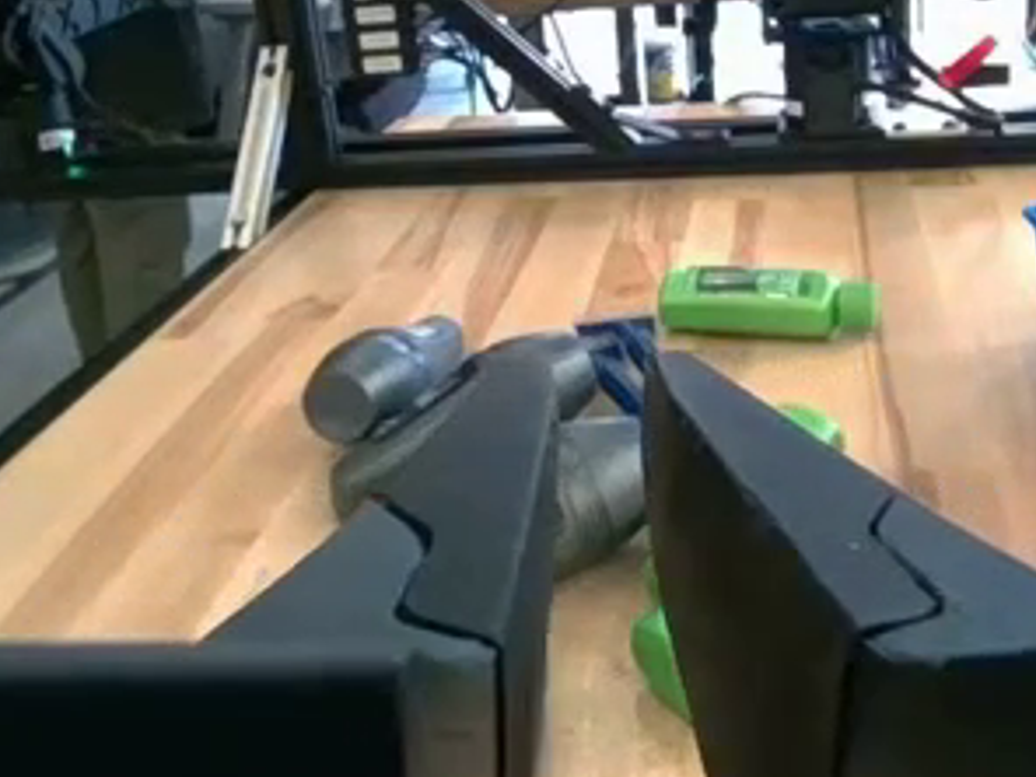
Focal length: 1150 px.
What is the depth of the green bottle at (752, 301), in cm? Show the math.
Physical span ≈ 9.8 cm
Edges: (659, 298), (876, 307)
Apparent span = sqrt((876 - 659)^2 + (307 - 298)^2) = 217 px
Distance = focal length * physical span / apparent span = 1150 * 9.8 / 217 = 51.9 cm
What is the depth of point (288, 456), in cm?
48.0
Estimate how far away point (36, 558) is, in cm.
42.7
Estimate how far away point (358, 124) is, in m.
0.87
